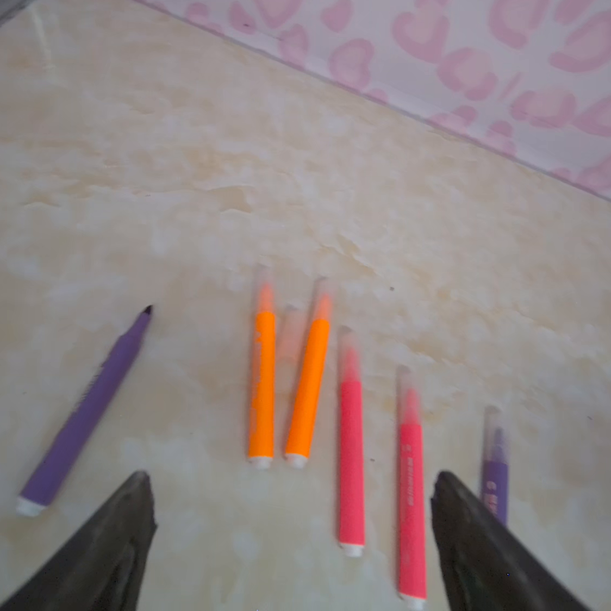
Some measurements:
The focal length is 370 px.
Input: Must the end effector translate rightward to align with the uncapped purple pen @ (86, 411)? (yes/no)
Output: No.
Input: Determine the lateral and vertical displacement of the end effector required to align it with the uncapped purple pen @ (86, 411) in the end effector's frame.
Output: Left 11.6 cm, then down 6.9 cm.
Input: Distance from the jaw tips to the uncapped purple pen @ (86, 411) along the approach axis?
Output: 9.9 cm.
